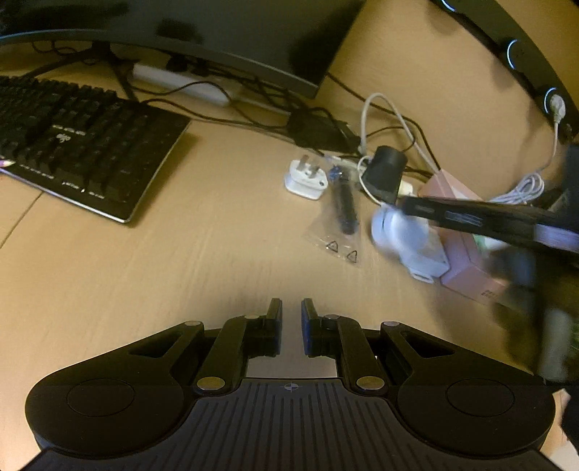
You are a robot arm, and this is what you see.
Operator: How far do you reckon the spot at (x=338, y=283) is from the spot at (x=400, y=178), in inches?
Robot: The actual distance between the spot at (x=338, y=283) and the spot at (x=400, y=178) is close to 7.6 inches.
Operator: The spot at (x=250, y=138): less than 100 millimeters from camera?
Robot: no
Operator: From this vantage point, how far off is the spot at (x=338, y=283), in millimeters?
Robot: The spot at (x=338, y=283) sits 254 millimeters from the camera.
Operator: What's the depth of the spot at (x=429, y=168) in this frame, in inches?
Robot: Relative to the camera, the spot at (x=429, y=168) sits at a depth of 18.7 inches.
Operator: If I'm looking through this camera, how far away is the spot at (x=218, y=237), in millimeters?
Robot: The spot at (x=218, y=237) sits 232 millimeters from the camera.
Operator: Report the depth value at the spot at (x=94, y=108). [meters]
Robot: The distance between the lens and the spot at (x=94, y=108) is 0.202 meters.
